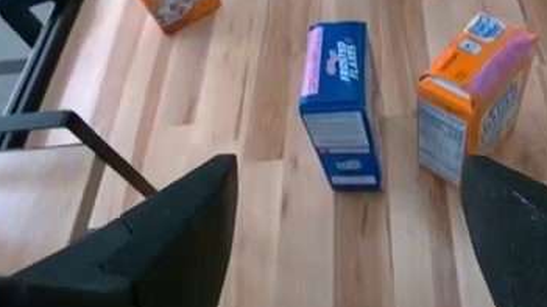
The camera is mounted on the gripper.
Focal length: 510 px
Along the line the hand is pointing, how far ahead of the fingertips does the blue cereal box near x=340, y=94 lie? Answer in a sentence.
The approach-axis offset between the TCP and the blue cereal box near x=340, y=94 is 19.6 cm.

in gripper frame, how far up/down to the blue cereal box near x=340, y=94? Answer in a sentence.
The up/down offset of the blue cereal box near x=340, y=94 from the tool axis, in the gripper frame, is 5.2 cm down.

